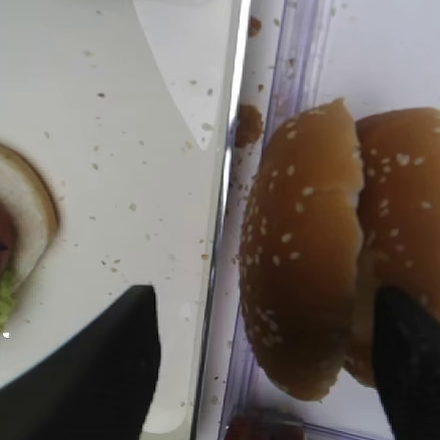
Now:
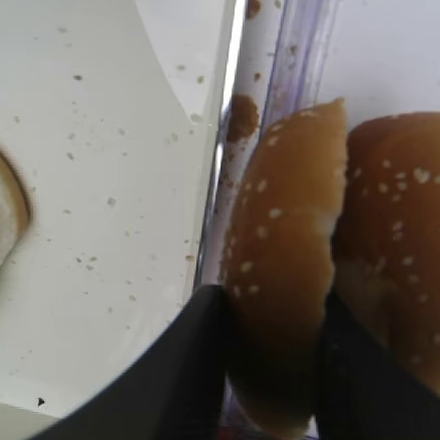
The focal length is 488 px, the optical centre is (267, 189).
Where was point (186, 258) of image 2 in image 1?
[202, 256]
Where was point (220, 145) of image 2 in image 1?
[229, 151]
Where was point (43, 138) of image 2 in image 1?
[70, 151]
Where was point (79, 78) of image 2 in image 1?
[102, 95]
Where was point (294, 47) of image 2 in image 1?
[292, 60]
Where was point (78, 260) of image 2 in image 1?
[103, 262]
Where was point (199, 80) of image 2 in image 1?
[209, 92]
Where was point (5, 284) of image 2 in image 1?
[36, 288]
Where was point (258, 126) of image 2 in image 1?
[262, 132]
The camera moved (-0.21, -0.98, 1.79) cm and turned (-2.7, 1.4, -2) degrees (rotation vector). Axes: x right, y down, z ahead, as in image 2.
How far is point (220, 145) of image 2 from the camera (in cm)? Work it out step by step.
Match in image 1: (229, 151)
Lens distortion: small
Without the rotation = (229, 151) rotated by (2.7, -1.4, 2) degrees = (219, 126)
Parallax in y = 126 - 145 = -19 px
Pixels from centre = 126 - 189 = -63 px
Depth = (focal length * move down - pixels from centre * move ahead) / parallax = (488 * (-0.98) - (-63) * 1.79) / (-19) = (-478.24 - (-112.77)) / (-19) = -365.47 / (-19) = 19.2 cm
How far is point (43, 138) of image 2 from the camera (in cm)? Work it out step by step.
Match in image 1: (70, 151)
Lens distortion: small
Without the rotation = (70, 151) rotated by (2.7, -1.4, 2) degrees = (57, 120)
Parallax in y = 120 - 138 = -18 px
Pixels from centre = 120 - 189 = -69 px
Depth = (focal length * move down - pixels from centre * move ahead) / parallax = (488 * (-0.98) - (-69) * 1.79) / (-18) = (-478.24 - (-123.51)) / (-18) = -354.73 / (-18) = 19.7 cm
